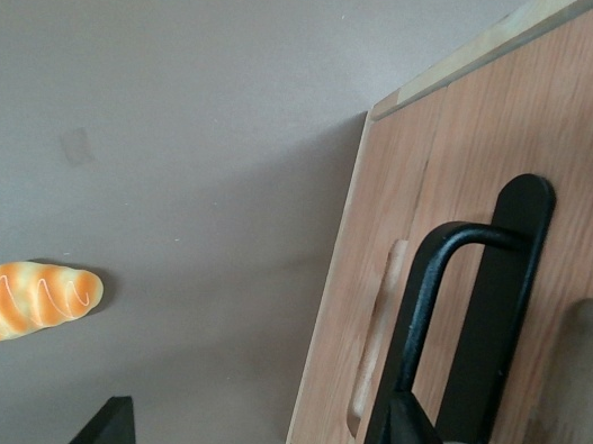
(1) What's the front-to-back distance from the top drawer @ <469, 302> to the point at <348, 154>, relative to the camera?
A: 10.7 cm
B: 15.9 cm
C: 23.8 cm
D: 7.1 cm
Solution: C: 23.8 cm
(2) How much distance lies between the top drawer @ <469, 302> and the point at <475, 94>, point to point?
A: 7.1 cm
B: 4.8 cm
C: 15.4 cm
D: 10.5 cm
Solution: D: 10.5 cm
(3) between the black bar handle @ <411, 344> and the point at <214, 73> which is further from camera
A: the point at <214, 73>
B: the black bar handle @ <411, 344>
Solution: A: the point at <214, 73>
